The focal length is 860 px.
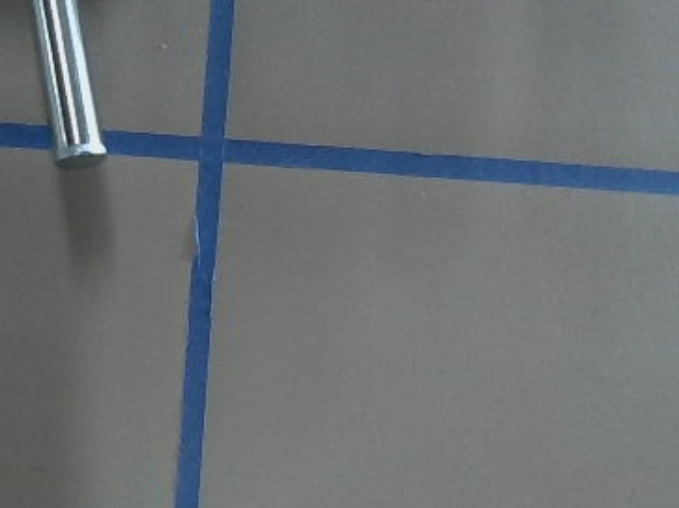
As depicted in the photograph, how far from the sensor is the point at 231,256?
36.0 cm

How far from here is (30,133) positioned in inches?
13.76

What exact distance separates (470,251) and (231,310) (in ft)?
0.343

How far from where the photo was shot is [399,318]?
0.370 m

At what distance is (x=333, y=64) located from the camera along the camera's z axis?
37.0cm

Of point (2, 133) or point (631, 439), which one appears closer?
point (2, 133)

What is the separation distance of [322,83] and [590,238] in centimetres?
13.2

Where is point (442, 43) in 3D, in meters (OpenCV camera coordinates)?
(0.043, -0.088, 0.378)

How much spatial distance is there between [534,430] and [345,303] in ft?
0.321

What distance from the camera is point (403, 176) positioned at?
0.373 metres

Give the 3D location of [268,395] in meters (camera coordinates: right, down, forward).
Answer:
(-0.030, 0.059, 0.361)

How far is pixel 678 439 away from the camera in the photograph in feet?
1.270

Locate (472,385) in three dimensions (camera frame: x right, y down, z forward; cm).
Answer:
(5.6, 5.6, 37.4)

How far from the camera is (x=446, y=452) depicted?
371mm

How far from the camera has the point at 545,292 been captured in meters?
0.380

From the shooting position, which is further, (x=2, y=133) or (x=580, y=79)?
(x=580, y=79)

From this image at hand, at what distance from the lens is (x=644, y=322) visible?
0.387m

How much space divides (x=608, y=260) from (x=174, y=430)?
0.651 feet

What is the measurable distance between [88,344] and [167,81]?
115mm

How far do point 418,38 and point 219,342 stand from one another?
153 millimetres
